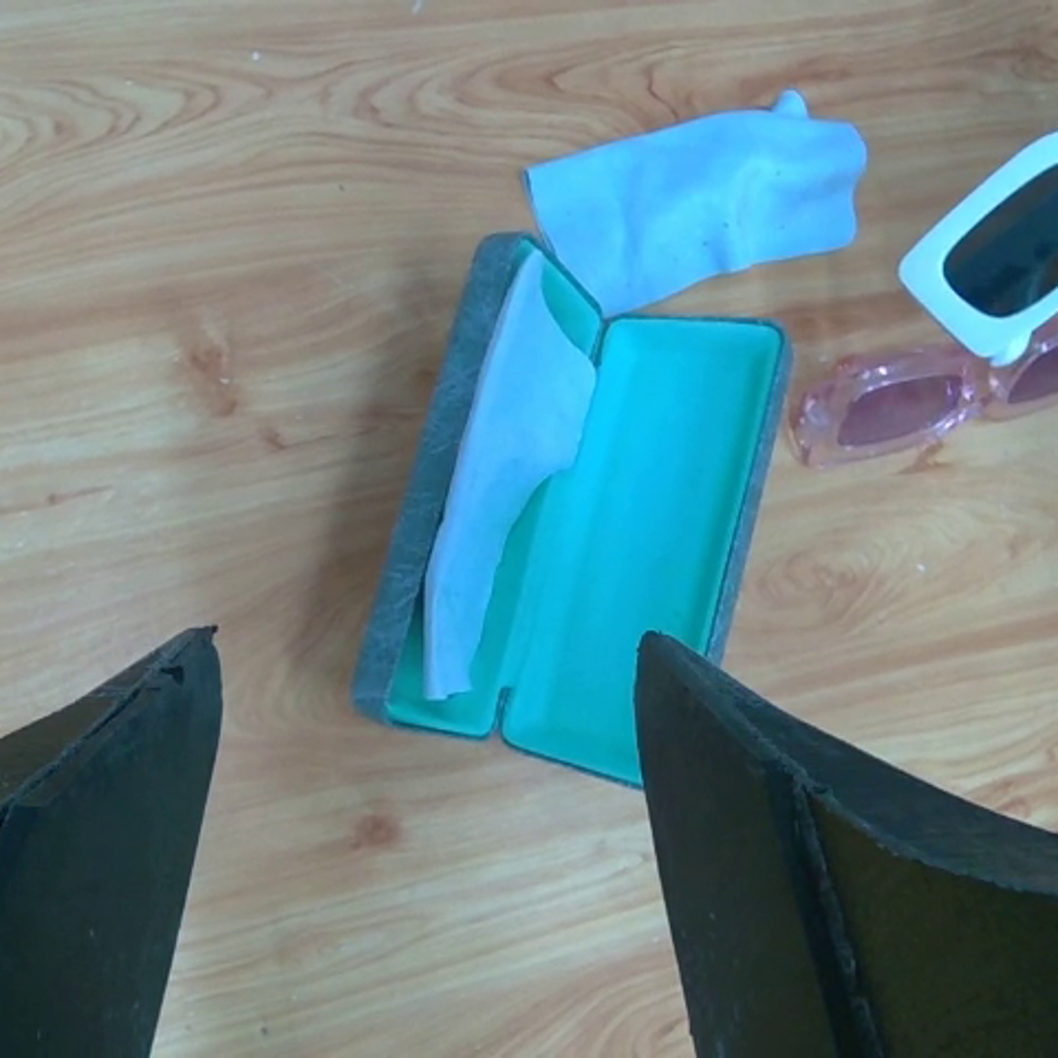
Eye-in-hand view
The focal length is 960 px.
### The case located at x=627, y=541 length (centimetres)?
15.9 cm

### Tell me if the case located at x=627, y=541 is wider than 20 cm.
No

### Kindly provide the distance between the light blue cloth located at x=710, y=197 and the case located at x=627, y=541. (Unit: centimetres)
13.8 cm

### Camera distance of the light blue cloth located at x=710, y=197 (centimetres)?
35.7 cm

